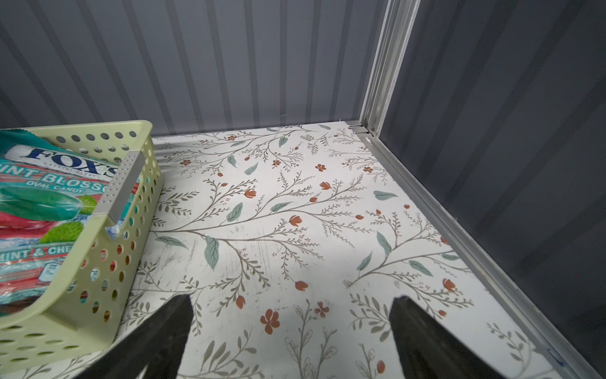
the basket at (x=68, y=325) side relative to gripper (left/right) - Left.
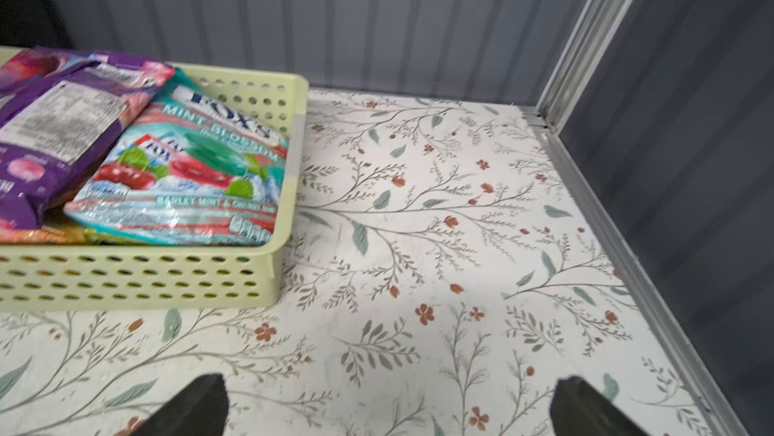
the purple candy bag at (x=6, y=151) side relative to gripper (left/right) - Left.
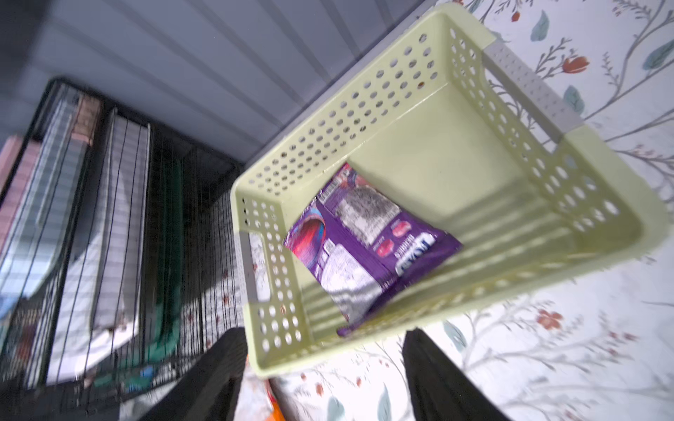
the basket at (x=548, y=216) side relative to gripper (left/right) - Right.
